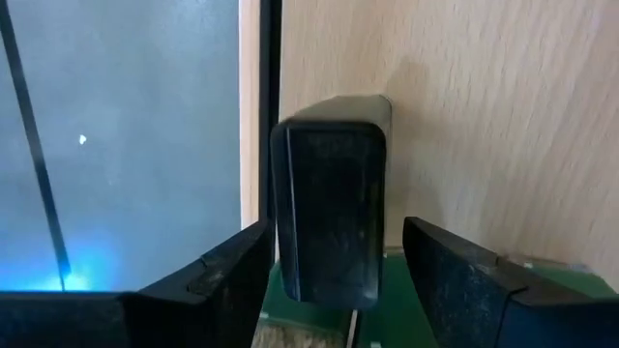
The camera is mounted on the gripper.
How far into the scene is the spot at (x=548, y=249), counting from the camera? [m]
0.148 metres.
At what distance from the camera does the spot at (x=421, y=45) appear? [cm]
I'd estimate 13.6 centimetres.
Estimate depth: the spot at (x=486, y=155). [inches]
About 5.6 inches from the camera.
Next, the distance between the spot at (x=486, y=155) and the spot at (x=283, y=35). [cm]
Approximately 11.1 centimetres.
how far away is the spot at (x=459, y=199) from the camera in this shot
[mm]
I'd say 152 millimetres.
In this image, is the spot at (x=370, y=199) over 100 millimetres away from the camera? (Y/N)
N.
